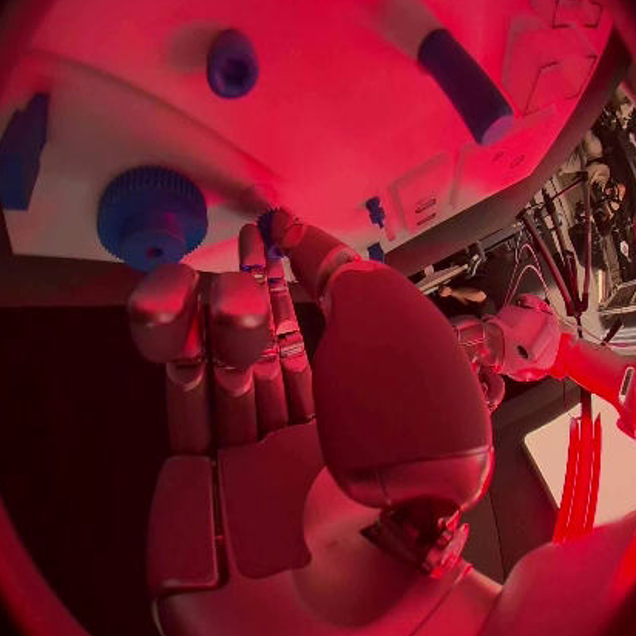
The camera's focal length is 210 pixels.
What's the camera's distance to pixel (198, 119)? 58 mm
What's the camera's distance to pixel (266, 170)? 98 mm
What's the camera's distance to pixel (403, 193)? 155 mm
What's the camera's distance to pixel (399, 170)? 132 mm
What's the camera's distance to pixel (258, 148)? 82 mm
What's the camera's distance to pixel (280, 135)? 80 mm
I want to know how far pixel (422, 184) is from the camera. 149 mm
